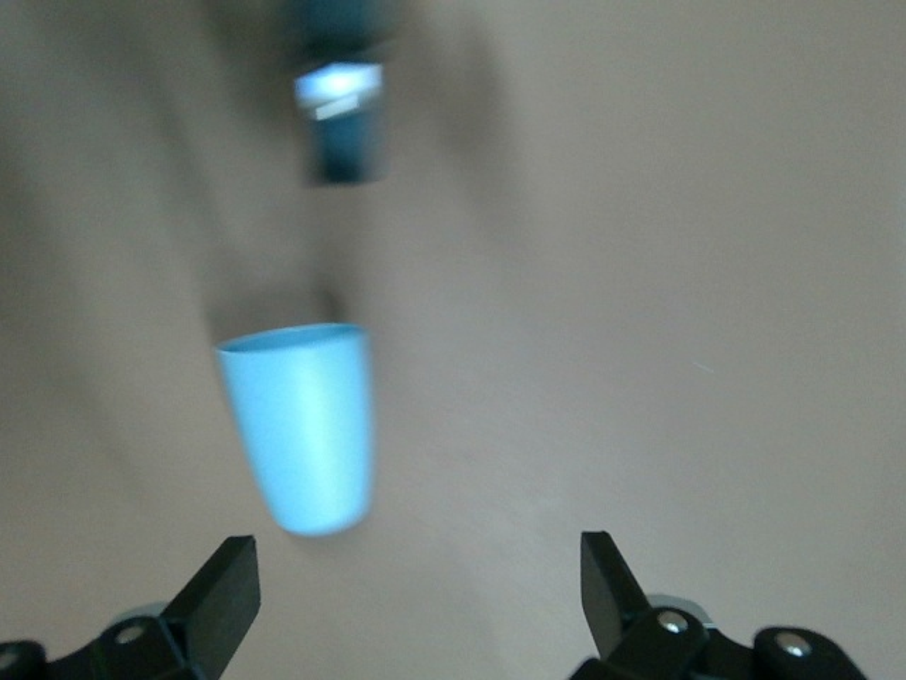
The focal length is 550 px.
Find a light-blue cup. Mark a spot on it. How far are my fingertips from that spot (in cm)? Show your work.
Where the fingertips would meet: pixel (420, 541), depth: about 16.4 cm
Light-blue cup: pixel (297, 383), depth: about 26.7 cm
Forward = object depth - fingertip depth = 26.7 - 16.4 = 10.3 cm
Right of the fingertips: about -6.6 cm
Down from the fingertips: about -4.0 cm
Total distance = sqrt(forward^2 + right^2 + down^2) = sqrt(10.3^2 + (-6.6)^2 + (-4.0)^2) = 12.9 cm
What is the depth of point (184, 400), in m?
0.331
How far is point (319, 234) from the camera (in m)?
0.340
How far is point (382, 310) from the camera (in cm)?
35.0
